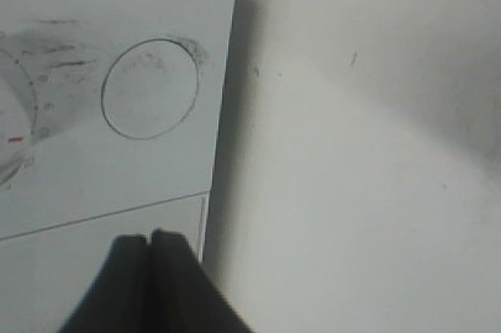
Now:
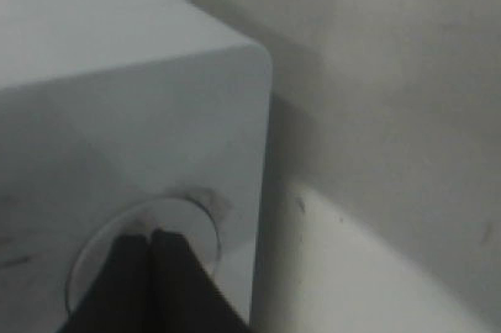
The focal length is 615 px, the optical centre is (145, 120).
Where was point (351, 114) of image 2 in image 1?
[287, 1]
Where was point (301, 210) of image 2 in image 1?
[256, 74]
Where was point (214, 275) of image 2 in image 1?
[194, 104]
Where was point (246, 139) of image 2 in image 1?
[219, 11]
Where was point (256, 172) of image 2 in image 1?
[225, 35]
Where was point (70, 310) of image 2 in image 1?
[103, 104]
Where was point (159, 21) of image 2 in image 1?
out of view
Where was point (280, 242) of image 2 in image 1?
[242, 103]
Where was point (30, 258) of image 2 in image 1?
[83, 63]
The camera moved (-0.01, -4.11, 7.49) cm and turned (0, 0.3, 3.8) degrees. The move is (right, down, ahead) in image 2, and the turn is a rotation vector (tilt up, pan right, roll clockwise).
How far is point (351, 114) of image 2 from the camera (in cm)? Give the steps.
Same point in image 1: (287, 1)
Lens distortion: small
Corrected for the turn = (287, 1) rotated by (0, -0.3, -3.8) degrees = (275, -8)
Disparity in y = -8 - 114 = -122 px
Pixels from centre = -8 - 120 = -128 px
Depth = (focal length * move down - pixels from centre * move ahead) / disparity = (615 * (-4.11) - (-128) * 7.49) / (-122) = (-2527.65 - (-958.72)) / (-122) = -1568.93 / (-122) = 12.9 cm
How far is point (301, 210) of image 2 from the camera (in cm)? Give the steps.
Same point in image 1: (256, 74)
Lens distortion: small
Corrected for the turn = (256, 74) rotated by (0, -0.3, -3.8) degrees = (249, 67)
Disparity in y = 67 - 210 = -143 px
Pixels from centre = 67 - 120 = -53 px
Depth = (focal length * move down - pixels from centre * move ahead) / disparity = (615 * (-4.11) - (-53) * 7.49) / (-143) = (-2527.65 - (-396.97)) / (-143) = -2130.68 / (-143) = 14.9 cm
